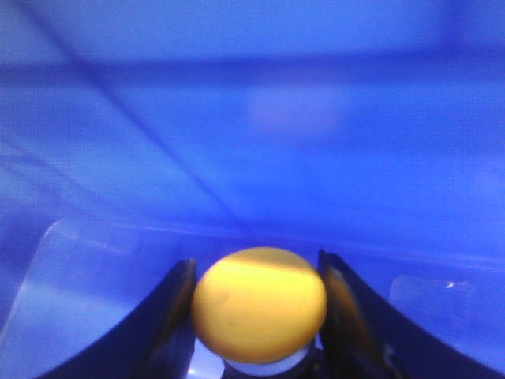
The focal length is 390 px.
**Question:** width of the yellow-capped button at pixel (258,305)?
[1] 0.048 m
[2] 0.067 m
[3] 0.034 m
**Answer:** 3

